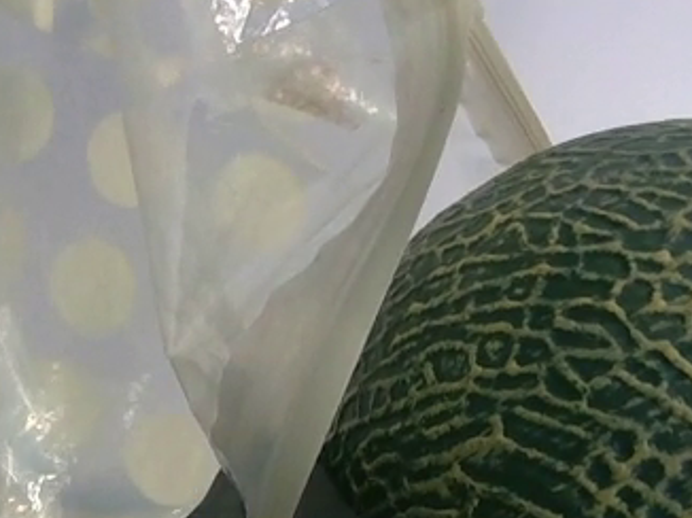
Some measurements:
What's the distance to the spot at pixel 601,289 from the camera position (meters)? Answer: 0.095
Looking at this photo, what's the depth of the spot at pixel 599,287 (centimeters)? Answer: 9.5
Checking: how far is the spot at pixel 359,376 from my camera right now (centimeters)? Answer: 11.0
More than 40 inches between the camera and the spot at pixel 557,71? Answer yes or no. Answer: no
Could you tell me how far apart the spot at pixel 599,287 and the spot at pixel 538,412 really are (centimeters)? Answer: 1.6
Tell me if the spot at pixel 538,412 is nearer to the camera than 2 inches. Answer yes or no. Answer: no
